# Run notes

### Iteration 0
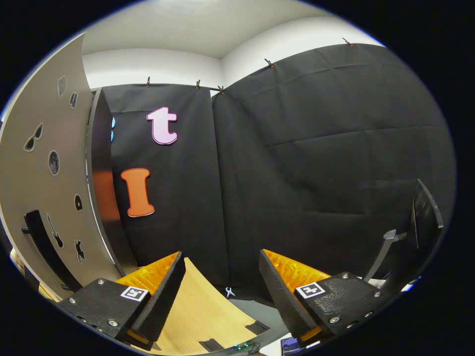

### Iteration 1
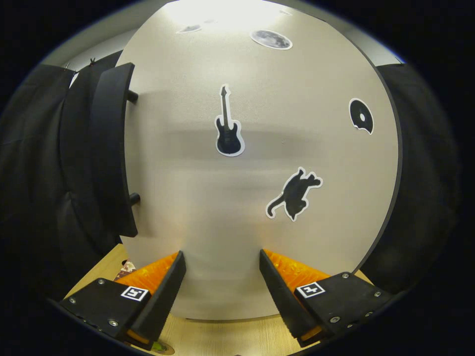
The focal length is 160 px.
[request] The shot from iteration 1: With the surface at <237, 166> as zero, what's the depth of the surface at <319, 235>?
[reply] 0.02 metres
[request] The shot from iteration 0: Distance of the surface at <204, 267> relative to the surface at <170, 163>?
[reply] 0.44 metres
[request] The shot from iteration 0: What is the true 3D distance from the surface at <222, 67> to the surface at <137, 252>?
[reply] 1.22 metres
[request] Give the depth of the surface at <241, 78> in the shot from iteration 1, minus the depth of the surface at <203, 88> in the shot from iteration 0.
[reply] -0.38 metres
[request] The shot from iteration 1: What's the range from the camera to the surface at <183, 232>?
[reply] 0.13 metres
